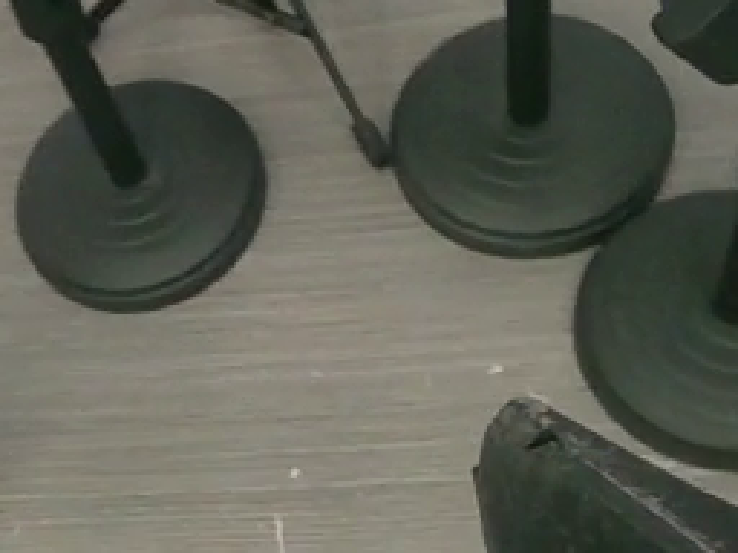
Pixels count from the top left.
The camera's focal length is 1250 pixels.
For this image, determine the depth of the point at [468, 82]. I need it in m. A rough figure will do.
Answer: Close to 0.53 m.
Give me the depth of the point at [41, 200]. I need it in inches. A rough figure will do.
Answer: Maybe 21 in.
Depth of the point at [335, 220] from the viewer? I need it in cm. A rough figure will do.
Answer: Roughly 53 cm from the viewpoint.
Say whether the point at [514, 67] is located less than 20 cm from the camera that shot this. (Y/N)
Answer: N
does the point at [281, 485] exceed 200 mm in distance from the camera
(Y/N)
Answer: Y
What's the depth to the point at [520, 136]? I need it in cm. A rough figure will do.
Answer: It's about 51 cm away.
